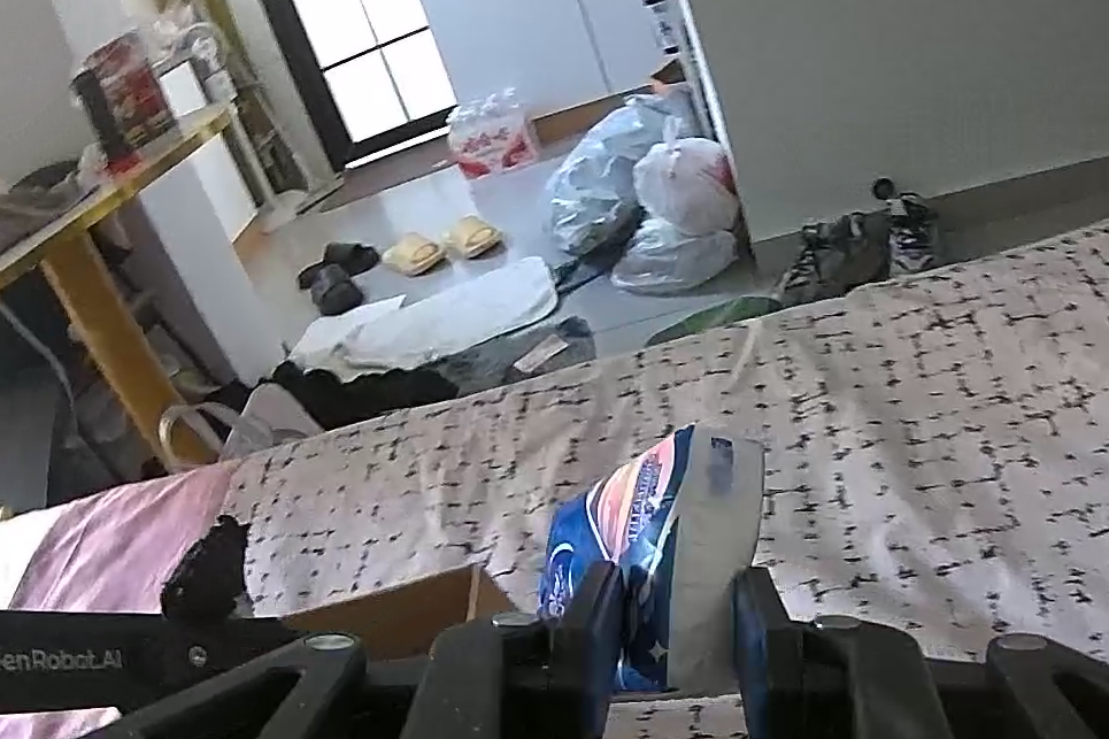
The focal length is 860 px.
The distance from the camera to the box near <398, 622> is 36.3 cm.
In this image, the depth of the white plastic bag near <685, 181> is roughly 158.2 cm.
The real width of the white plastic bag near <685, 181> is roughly 18.1 cm.
